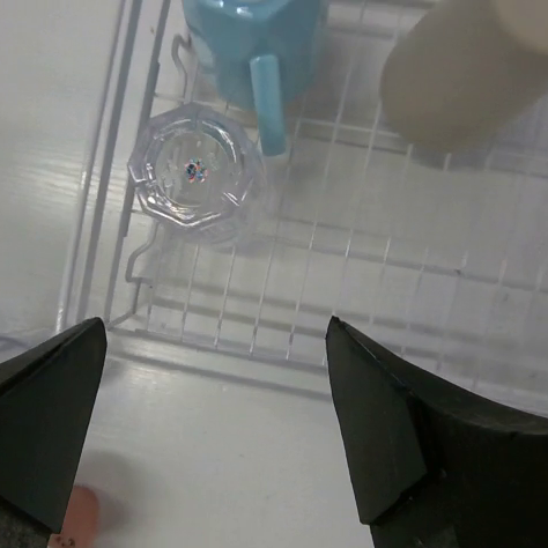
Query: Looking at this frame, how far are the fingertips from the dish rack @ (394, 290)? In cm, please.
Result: 24.4 centimetres away.
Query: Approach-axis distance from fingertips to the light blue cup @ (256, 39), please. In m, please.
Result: About 0.130 metres along the axis.
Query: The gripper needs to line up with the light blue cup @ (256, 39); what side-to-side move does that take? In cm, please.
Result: Estimate: 1.6 centimetres to the right.
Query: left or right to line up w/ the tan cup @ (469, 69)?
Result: I'm going with right.
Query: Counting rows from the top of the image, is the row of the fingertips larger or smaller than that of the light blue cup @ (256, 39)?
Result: The row number is larger for the fingertips.
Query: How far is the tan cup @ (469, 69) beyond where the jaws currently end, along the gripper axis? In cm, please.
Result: Roughly 13.1 centimetres ahead of the tips.
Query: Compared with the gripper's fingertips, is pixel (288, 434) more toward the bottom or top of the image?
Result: Pixel (288, 434) is nearer the bottom of the image than the gripper's fingertips.
